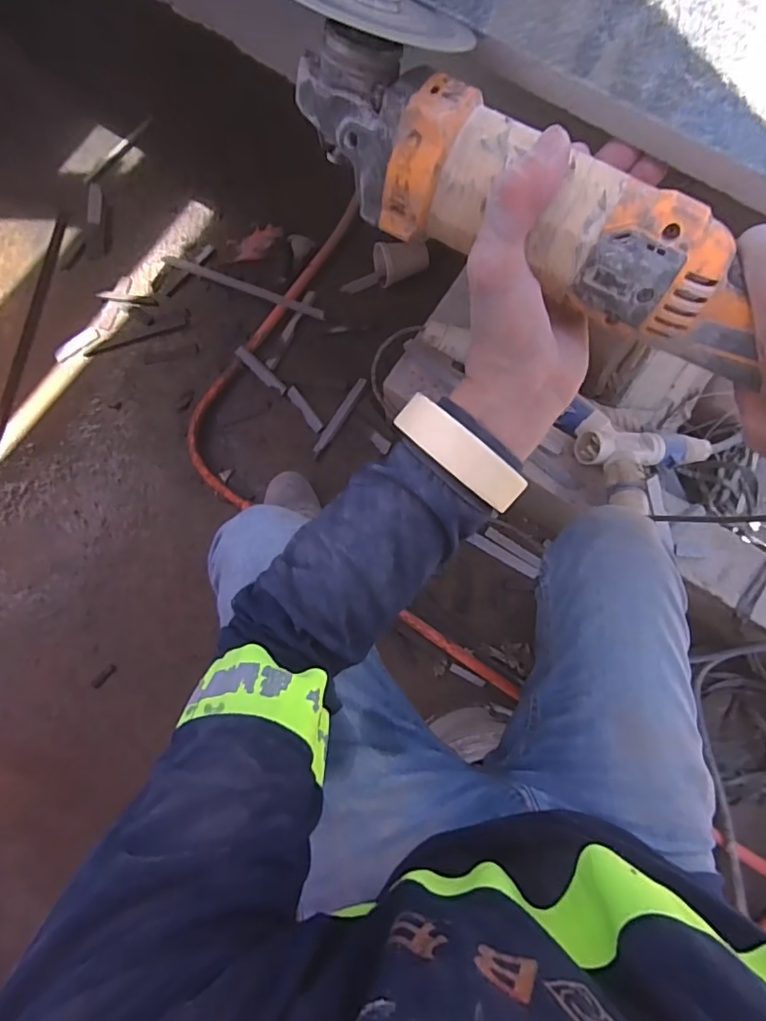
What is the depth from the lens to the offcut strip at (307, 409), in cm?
101.6
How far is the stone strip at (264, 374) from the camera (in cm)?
101.8
